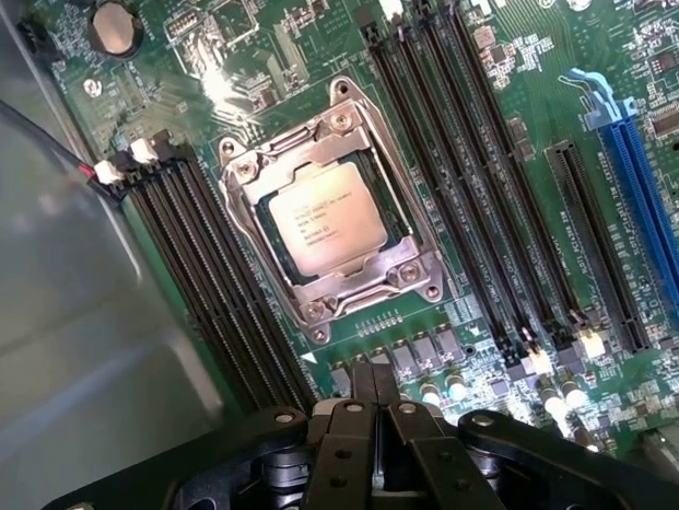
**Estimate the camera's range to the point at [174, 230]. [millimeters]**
204

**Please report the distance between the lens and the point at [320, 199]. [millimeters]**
184

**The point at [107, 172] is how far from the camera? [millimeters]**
185

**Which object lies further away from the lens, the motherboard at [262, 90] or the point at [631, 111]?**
motherboard at [262, 90]

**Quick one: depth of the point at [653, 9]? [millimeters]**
158

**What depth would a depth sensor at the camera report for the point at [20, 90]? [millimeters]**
183

